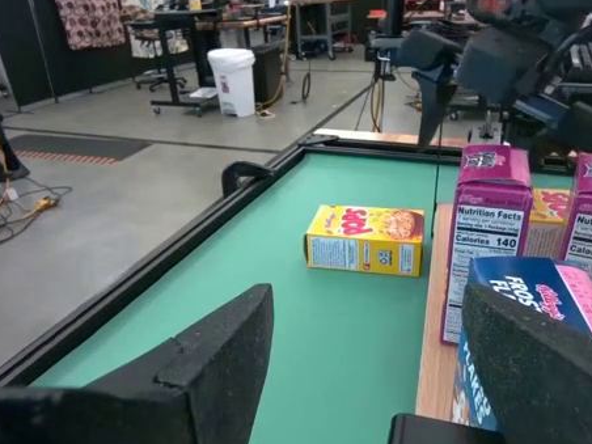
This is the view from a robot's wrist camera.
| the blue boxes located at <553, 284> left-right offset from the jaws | Right: 7.1 cm. |
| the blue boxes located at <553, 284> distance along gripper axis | 4.1 cm. |
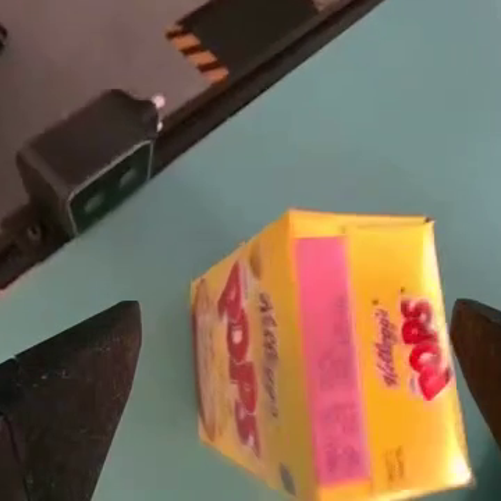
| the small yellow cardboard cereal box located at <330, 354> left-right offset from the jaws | Right: 0.2 cm. |
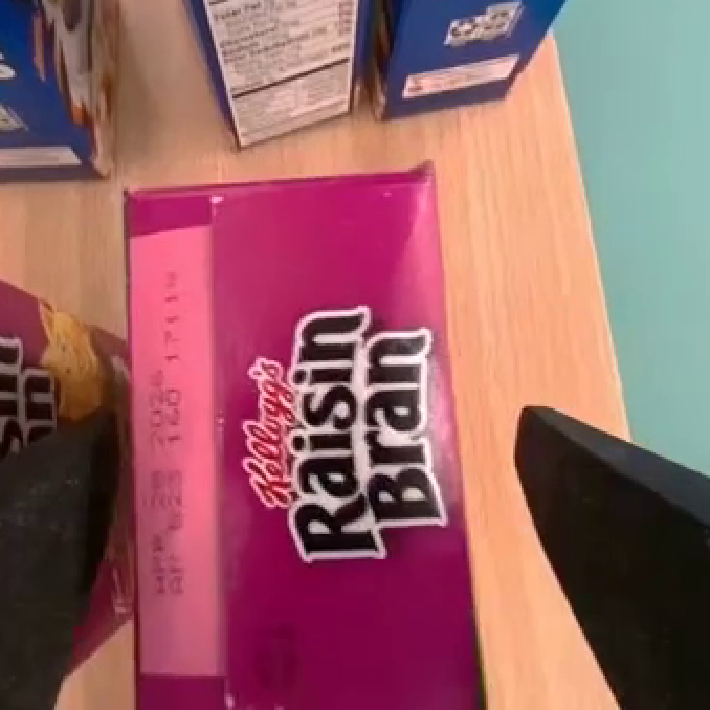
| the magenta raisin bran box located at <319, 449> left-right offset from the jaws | Left: 0.5 cm. |
